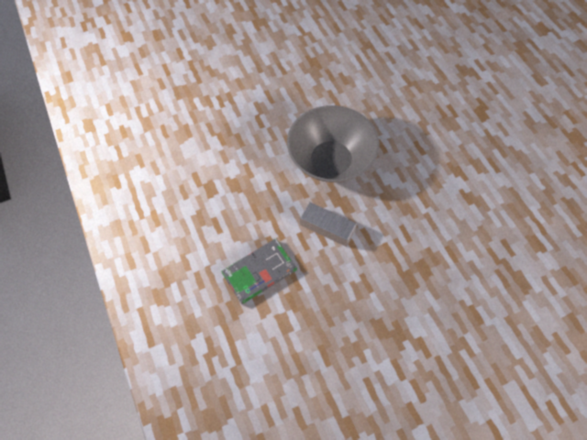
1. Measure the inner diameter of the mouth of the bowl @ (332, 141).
12.5 cm
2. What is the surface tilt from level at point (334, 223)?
0 deg
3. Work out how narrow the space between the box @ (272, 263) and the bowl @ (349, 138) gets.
9.8 cm
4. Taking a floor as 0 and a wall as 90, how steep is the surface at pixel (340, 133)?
46 deg
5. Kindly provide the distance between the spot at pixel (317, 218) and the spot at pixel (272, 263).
8.7 cm
